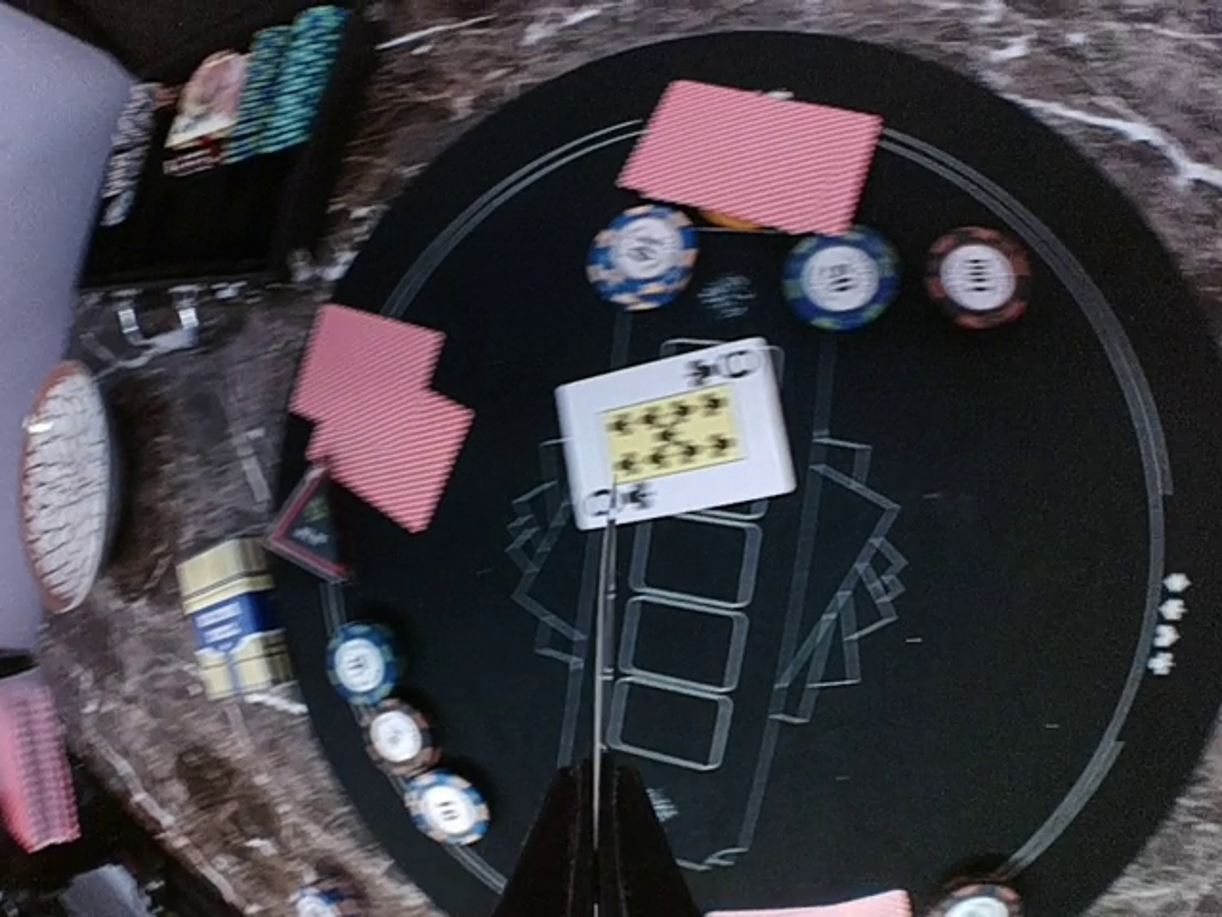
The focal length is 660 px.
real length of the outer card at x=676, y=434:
0.092 metres
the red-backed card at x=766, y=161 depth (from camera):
0.248 metres
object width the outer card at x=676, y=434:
0.063 metres
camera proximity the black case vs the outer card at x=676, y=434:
the outer card
